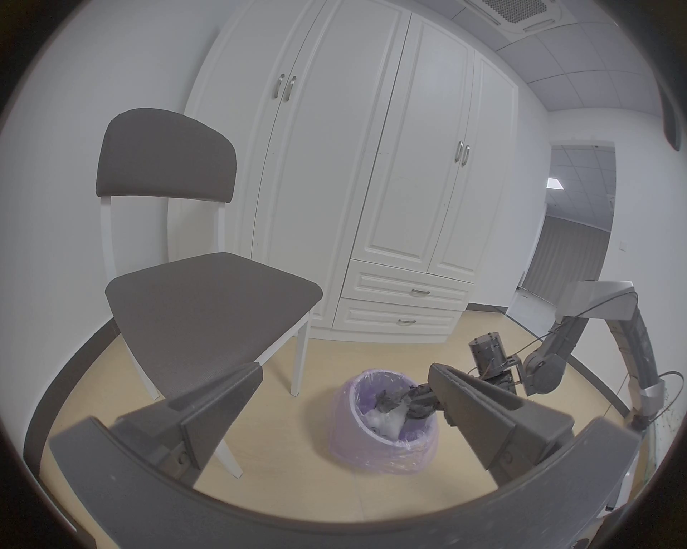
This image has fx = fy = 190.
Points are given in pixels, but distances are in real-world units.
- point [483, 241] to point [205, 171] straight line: 124.5 cm.
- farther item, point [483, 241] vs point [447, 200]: Point [483, 241].
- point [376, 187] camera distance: 68.2 cm.
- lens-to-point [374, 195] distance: 69.4 cm.
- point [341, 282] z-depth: 81.2 cm.
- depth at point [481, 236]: 85.3 cm.
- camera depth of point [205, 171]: 38.1 cm.
